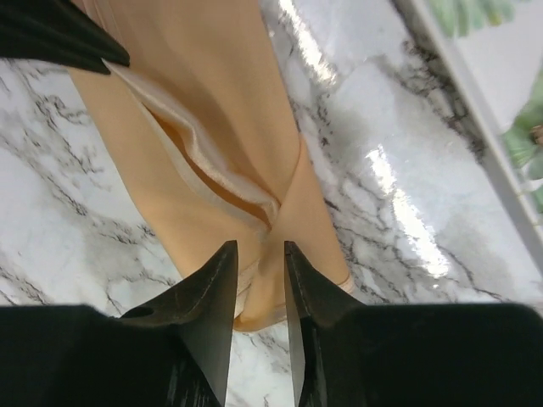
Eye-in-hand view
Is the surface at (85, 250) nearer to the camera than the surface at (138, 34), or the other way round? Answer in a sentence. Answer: Of the surface at (138, 34) and the surface at (85, 250), the lower depth value goes to the surface at (138, 34).
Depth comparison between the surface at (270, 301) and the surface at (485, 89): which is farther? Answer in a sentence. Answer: In this photo, of the surface at (270, 301) and the surface at (485, 89), the more distant one is the surface at (270, 301).
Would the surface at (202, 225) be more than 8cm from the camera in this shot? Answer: yes
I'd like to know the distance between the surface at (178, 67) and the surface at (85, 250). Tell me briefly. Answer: Straight-line distance, the surface at (178, 67) to the surface at (85, 250): 12.9cm.
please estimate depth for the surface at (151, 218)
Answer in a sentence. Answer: The surface at (151, 218) has a depth from the camera of 18.0cm.
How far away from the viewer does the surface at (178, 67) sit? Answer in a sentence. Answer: In this image, the depth of the surface at (178, 67) is roughly 16.2cm.
